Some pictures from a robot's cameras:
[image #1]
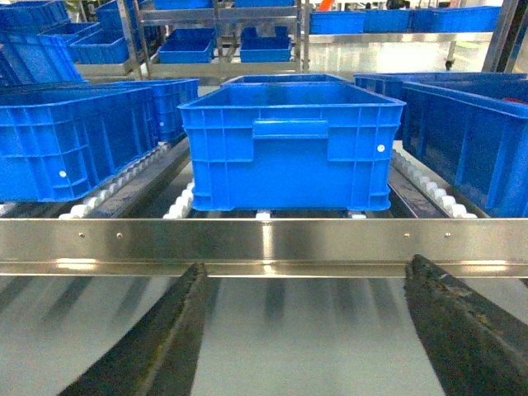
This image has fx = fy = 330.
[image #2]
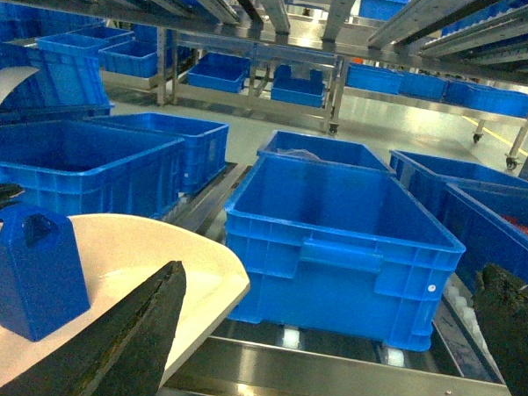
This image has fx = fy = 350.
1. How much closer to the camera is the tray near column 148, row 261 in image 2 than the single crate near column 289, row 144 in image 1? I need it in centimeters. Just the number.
12.2
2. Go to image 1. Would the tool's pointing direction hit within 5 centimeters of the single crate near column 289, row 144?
no
